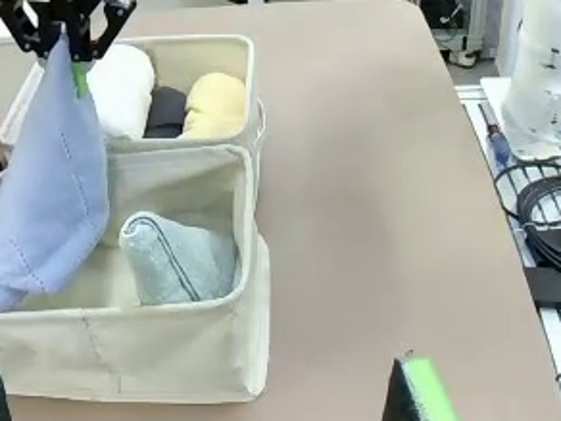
Input: Order the point at (x=154, y=104) and the point at (x=181, y=420) by distance to the camera: which is closest?
Output: point at (x=181, y=420)
Input: depth of the point at (x=204, y=266)
Measure in cm. Digits only.
Output: 58.4
Input: closer one? the point at (x=89, y=43) / the point at (x=415, y=281)
Output: point at (x=89, y=43)
Input: How far is the point at (x=327, y=364) from where the picture was taken? Measure in cm. Digits only.
Output: 65.9
Input: how far away is the point at (x=291, y=24) from the camera in this shot
Measure in cm. Digits only.
Output: 116.8
